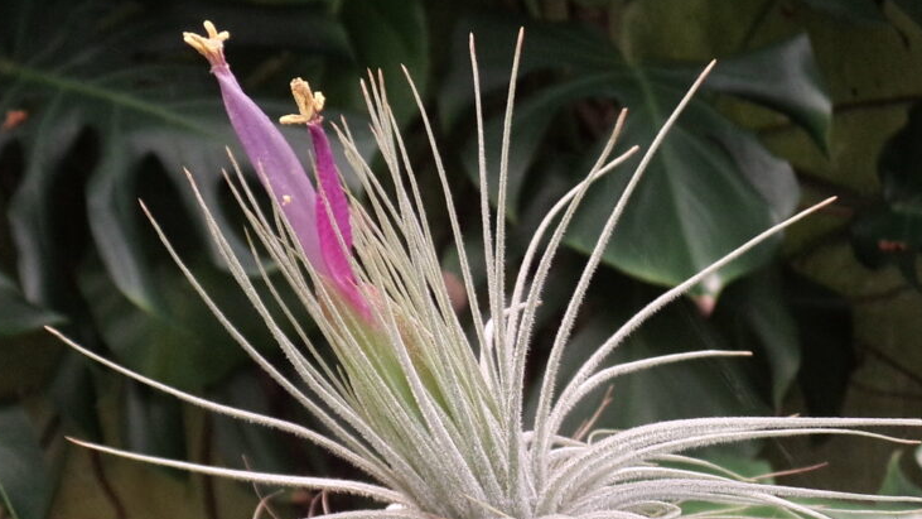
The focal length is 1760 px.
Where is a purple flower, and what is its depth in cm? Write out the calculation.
Pixel: (289, 171)
Edges: (207, 23), (370, 316)
Span in pixels = √((370 - 207)² + (316 - 23)²) = 335 px
Physical span ≈ 5.2 cm
Depth = focal length × physical span / span in pixels = 1760 × 5.2 / 335 = 27.3 cm
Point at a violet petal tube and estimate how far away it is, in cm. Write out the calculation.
Pixel: (265, 148)
Edges: (206, 24), (320, 258)
Span in pixels = √((320 - 206)² + (258 - 24)²) = 260 px
Physical span ≈ 4.0 cm
Depth = focal length × physical span / span in pixels = 1760 × 4.0 / 260 = 27.1 cm
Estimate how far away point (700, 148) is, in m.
0.537
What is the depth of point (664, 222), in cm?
51.4
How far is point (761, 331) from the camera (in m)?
0.583
